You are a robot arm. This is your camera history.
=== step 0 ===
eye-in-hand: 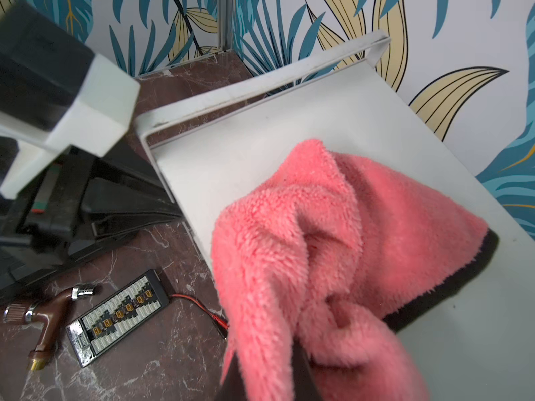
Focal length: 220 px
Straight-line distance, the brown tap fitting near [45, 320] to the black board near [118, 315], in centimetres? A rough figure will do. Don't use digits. Ten centimetres.
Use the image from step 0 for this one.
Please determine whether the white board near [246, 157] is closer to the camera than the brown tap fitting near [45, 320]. Yes.
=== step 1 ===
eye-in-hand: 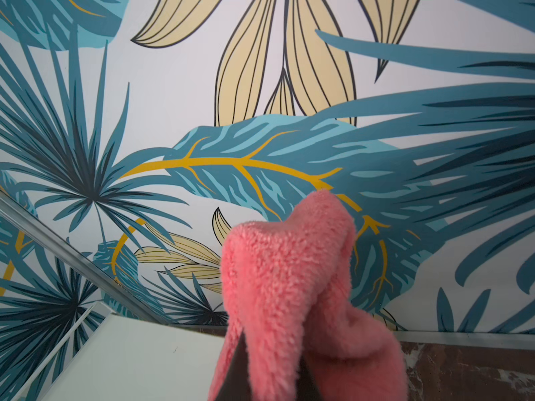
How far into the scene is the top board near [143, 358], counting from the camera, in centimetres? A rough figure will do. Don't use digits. Twenty-two centimetres.
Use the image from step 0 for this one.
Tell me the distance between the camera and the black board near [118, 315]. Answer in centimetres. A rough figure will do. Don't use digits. Thirty-seven centimetres.
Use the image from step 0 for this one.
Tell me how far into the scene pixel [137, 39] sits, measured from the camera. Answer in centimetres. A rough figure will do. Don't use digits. Fifty-six centimetres.
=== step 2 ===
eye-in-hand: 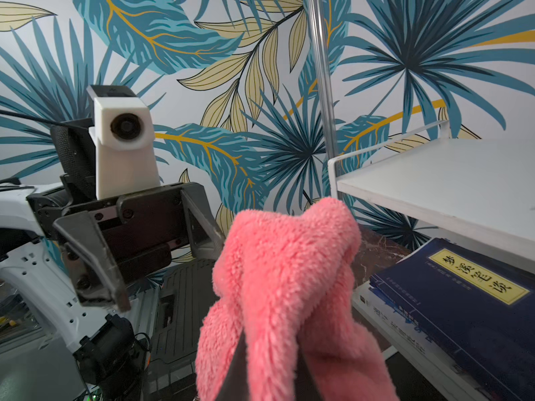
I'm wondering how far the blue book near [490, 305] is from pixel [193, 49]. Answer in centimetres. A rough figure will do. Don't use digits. Seventy-seven centimetres.
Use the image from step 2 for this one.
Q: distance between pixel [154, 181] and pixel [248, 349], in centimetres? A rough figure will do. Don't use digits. Nineteen centimetres.
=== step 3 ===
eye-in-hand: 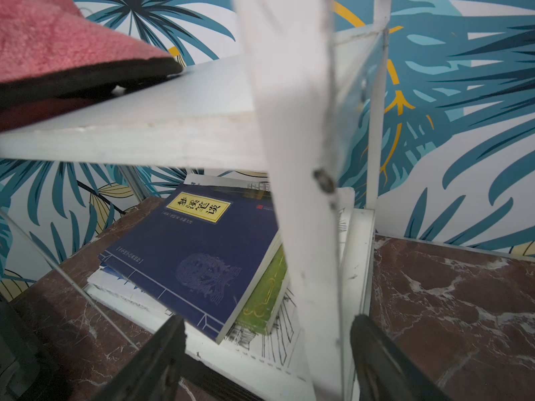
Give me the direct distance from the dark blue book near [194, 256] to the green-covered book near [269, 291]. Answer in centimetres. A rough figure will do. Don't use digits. Eight centimetres.
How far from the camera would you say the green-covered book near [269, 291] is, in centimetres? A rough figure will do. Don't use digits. Eighteen centimetres.
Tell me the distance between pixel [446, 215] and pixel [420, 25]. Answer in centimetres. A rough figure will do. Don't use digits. Thirty centimetres.
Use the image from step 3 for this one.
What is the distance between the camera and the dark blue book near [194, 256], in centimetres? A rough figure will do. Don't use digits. Twenty-two centimetres.
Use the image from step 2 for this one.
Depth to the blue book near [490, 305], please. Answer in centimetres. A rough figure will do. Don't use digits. Twenty-four centimetres.
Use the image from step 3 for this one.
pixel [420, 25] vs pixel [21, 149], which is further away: Pixel [420, 25].
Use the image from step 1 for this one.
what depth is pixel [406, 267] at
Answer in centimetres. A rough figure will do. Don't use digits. Thirty-four centimetres.
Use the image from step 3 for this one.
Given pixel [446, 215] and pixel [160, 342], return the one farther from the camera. Pixel [446, 215].
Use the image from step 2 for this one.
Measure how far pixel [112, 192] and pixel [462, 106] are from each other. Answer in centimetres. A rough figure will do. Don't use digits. Sixty-two centimetres.
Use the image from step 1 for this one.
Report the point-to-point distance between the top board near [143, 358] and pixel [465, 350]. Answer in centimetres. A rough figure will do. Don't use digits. Forty-five centimetres.
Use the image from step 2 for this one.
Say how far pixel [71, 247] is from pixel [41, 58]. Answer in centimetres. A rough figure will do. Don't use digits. Sixty-five centimetres.
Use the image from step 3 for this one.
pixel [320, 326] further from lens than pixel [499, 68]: No.
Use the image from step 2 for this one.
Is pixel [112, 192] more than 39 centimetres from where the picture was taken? No.
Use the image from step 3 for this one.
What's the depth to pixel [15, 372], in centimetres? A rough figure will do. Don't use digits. Thirty-one centimetres.
